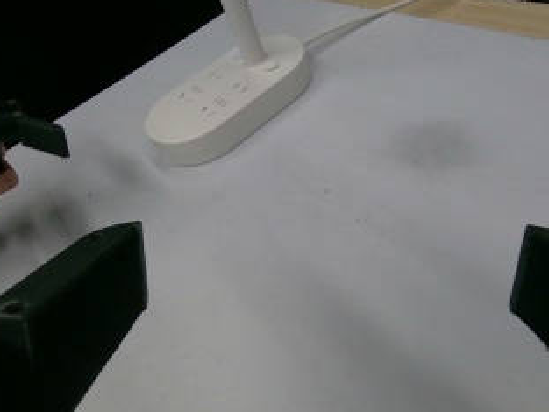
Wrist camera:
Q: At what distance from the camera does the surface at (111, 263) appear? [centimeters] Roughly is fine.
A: 8
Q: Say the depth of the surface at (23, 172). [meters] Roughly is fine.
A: 0.45
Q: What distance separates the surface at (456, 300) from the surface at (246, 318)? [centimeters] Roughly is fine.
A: 13
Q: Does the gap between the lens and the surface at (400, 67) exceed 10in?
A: Yep.
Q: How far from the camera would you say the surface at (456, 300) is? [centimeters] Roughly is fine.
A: 21
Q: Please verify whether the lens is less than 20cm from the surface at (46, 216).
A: Nope.
